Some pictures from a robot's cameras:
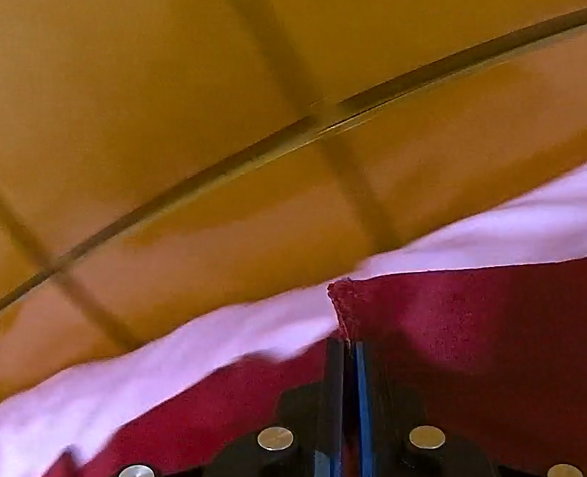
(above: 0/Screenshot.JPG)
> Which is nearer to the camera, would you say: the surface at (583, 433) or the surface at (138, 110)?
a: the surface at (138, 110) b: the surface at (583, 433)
b
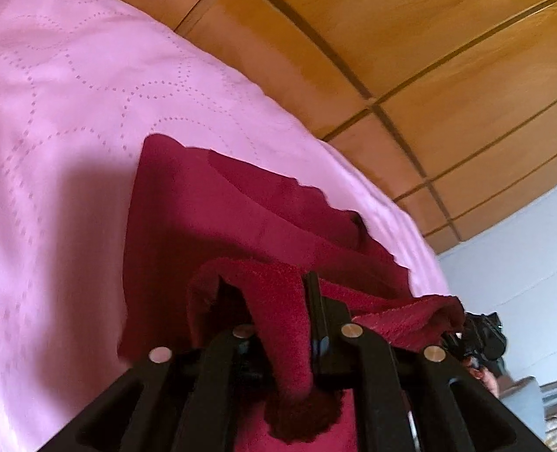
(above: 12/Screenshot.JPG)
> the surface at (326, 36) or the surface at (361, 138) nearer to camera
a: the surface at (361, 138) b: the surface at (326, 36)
b
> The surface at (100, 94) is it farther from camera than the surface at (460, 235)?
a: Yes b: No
b
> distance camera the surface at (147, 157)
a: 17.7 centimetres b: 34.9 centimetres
a
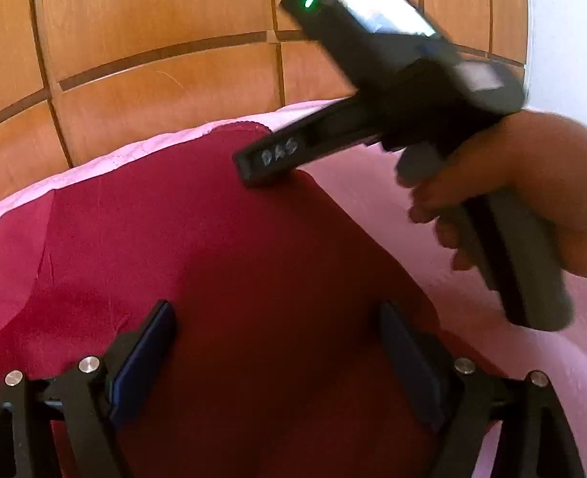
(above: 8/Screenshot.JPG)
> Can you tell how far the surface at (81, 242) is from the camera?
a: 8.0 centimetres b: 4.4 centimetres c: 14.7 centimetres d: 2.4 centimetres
c
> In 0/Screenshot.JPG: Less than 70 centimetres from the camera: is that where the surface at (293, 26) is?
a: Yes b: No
a
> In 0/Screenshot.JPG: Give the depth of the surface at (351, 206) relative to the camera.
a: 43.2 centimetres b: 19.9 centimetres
a
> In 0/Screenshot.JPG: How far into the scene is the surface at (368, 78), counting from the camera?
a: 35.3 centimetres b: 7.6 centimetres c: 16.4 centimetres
a
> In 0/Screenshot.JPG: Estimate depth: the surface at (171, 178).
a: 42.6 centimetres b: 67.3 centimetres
a
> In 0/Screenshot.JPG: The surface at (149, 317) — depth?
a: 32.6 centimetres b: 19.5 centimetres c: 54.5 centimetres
c
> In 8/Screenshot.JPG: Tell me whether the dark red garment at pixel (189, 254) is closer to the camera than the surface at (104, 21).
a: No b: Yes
b
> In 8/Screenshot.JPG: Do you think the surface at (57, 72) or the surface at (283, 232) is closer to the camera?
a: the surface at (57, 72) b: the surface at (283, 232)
b
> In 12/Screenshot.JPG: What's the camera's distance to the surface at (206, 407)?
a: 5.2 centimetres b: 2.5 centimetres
a
